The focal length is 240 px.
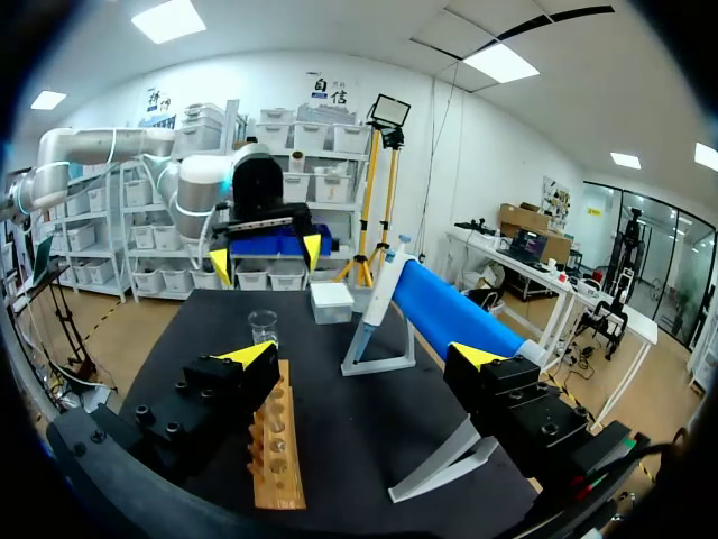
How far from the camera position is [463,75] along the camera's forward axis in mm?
1894

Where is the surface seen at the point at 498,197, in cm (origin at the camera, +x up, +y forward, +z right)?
(90.9, 284.9, 189.0)

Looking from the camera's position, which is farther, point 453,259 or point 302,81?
point 453,259

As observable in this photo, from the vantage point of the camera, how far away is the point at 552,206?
3.20 meters

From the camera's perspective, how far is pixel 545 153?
2858mm

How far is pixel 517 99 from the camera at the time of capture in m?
1.99

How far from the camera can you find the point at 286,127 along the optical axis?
1.61m

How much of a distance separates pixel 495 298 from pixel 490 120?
2.52 metres

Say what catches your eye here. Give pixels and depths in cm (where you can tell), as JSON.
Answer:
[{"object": "pipette", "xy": [380, 294], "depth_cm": 34.8}, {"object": "white box", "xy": [333, 301], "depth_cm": 62.3}, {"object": "beaker", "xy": [264, 326]}, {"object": "blue stand", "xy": [454, 316], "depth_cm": 23.1}]

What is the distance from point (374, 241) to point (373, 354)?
2054mm

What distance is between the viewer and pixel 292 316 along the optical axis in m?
0.64

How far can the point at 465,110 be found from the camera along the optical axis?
233.8cm

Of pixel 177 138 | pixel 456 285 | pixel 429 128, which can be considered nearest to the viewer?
pixel 177 138

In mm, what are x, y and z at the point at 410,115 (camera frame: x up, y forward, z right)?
(1619, 2219, 510)

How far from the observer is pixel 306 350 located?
510 mm

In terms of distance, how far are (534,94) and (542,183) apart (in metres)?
1.80

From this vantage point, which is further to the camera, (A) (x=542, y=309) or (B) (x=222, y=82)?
(A) (x=542, y=309)

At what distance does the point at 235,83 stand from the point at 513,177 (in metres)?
3.76
